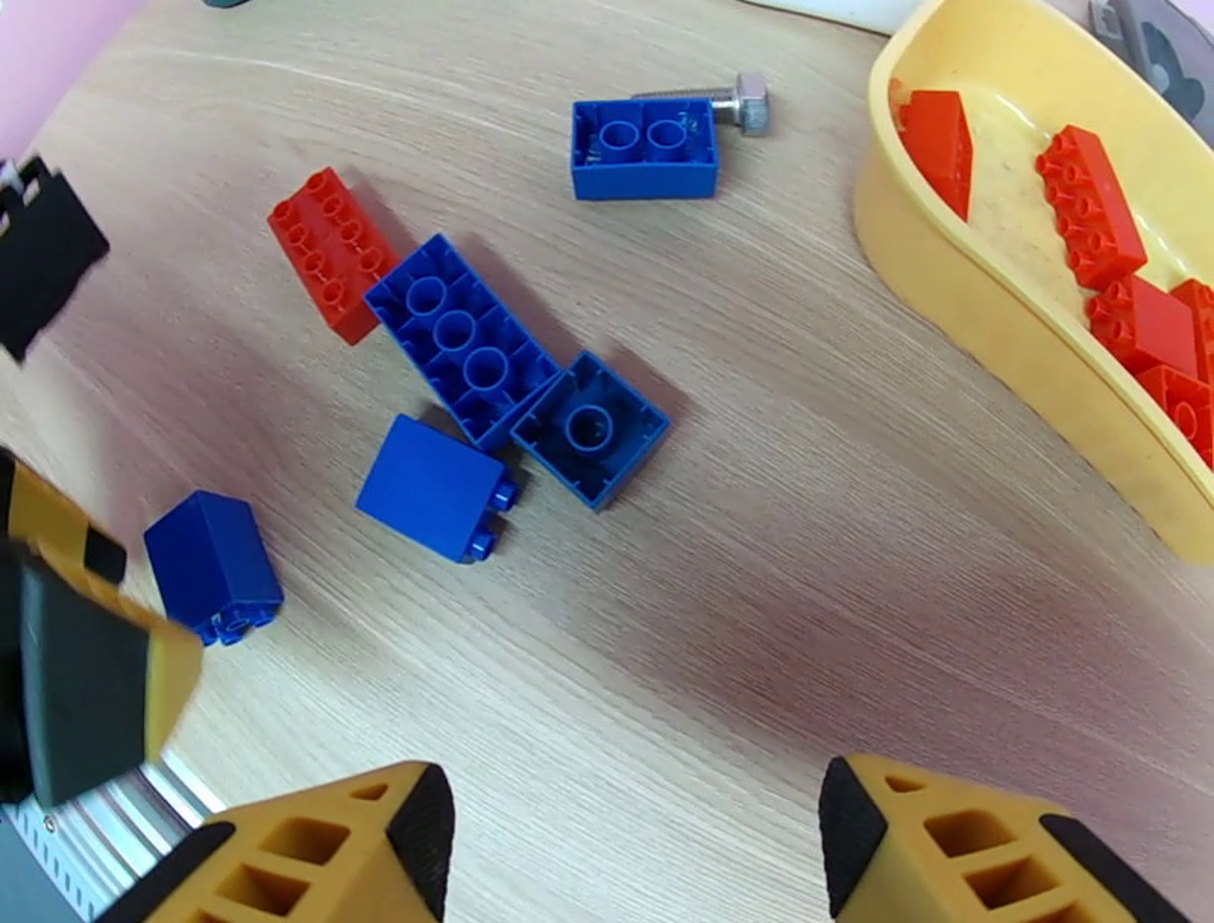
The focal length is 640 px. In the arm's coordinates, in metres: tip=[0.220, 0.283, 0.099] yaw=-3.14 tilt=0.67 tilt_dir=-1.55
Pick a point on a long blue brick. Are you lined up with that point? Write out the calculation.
Long blue brick: pixel (463, 337)
Spot straight below the gripper: (640, 704)
Offset right in the image ≈ -0.053 m
Offset up in the image ≈ 0.108 m
Image right, in the arm's axes = (cos(yaw), sin(yaw)) = (cos(-3.14), sin(-3.14)) = (-1.000, -0.002)
Image up, in the arm's axes = (-sin(yaw), cos(yaw)) = (0.002, -1.000)
Move = offset right · image right + offset up · image up = -0.053 · (-1.000, -0.002) + 0.108 · (0.002, -1.000) = (0.053, -0.108) m
Target = tip + move = (0.220, 0.283) + (0.053, -0.108) = (0.273, 0.175) m
Distance to move = √(0.053² + (-0.108)²) = 0.120 m
Lined up (within 0.02 m)? 0.120 ≥ 0.02, so no
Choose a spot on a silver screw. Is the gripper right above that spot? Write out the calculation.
Silver screw: pixel (713, 99)
Spot straight below the gripper: (640, 704)
Offset right in the image ≈ 0.029 m
Offset up in the image ≈ 0.201 m
Image right, in the arm's axes = (cos(yaw), sin(yaw)) = (cos(-3.14), sin(-3.14)) = (-1.000, -0.002)
Image up, in the arm's axes = (-sin(yaw), cos(yaw)) = (0.002, -1.000)
Move = offset right · image right + offset up · image up = 0.029 · (-1.000, -0.002) + 0.201 · (0.002, -1.000) = (-0.029, -0.201) m
Target = tip + move = (0.220, 0.283) + (-0.029, -0.201) = (0.191, 0.082) m
Distance to move = √((-0.029)² + (-0.201)²) = 0.203 m
Lined up (within 0.02 m)? 0.203 ≥ 0.02, so no
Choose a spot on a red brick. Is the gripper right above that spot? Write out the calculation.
Red brick: pixel (327, 251)
Spot straight below the gripper: (640, 704)
Offset right in the image ≈ -0.105 m
Offset up in the image ≈ 0.144 m
Image right, in the arm's axes = (cos(yaw), sin(yaw)) = (cos(-3.14), sin(-3.14)) = (-1.000, -0.002)
Image up, in the arm's axes = (-sin(yaw), cos(yaw)) = (0.002, -1.000)
Move = offset right · image right + offset up · image up = -0.105 · (-1.000, -0.002) + 0.144 · (0.002, -1.000) = (0.105, -0.144) m
Target = tip + move = (0.220, 0.283) + (0.105, -0.144) = (0.325, 0.139) m
Distance to move = √(0.105² + (-0.144)²) = 0.178 m
Lined up (within 0.02 m)? 0.178 ≥ 0.02, so no
